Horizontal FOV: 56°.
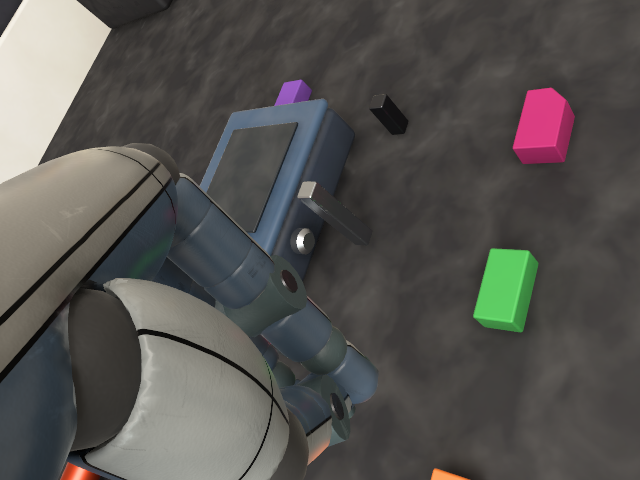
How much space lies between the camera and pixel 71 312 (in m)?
0.079

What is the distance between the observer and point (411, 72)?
0.613 m

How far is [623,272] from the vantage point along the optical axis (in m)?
0.397

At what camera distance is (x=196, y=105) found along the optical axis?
2.806 ft

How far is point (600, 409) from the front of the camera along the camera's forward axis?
36.8 centimetres

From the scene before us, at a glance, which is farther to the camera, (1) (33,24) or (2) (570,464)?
(1) (33,24)

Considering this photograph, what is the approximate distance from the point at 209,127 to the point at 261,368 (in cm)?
74.0

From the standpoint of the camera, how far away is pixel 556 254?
431mm

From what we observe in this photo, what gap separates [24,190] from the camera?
0.091 meters

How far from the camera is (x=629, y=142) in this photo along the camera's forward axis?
0.437 meters

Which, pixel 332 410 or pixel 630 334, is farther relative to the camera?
pixel 630 334

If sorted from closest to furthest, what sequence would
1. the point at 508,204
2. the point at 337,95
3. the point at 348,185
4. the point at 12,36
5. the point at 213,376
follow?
the point at 213,376, the point at 508,204, the point at 348,185, the point at 337,95, the point at 12,36

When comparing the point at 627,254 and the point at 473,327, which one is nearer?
the point at 627,254

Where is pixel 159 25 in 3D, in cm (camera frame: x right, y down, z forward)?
(-28.9, -38.6, 107.4)

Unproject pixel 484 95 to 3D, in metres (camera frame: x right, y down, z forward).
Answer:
(0.149, -0.131, 0.540)

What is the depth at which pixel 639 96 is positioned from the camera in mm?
448

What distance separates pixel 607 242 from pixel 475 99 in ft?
0.635

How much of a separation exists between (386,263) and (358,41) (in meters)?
0.304

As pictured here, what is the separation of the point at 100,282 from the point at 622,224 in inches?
15.96

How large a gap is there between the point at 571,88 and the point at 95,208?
0.477m

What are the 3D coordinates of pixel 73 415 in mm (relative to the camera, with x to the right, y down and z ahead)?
(-30, 21, 72)

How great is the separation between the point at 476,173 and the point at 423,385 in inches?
7.24

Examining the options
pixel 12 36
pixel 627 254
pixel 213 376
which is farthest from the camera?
pixel 12 36
